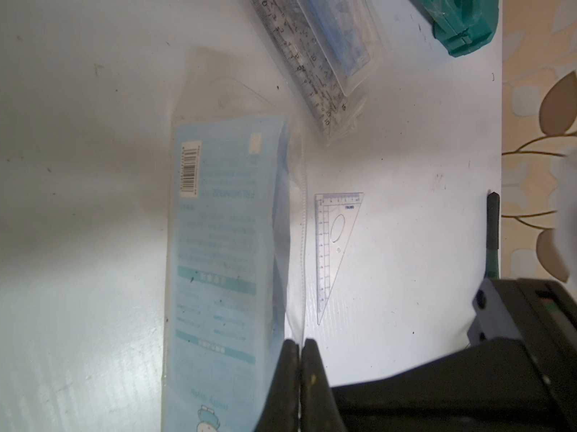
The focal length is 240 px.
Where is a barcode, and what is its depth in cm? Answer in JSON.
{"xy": [191, 146], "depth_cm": 14.0}
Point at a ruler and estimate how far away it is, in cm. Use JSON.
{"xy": [335, 206], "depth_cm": 23.9}
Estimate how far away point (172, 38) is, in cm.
14.9
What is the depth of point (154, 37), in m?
0.144
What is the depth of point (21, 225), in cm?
11.7
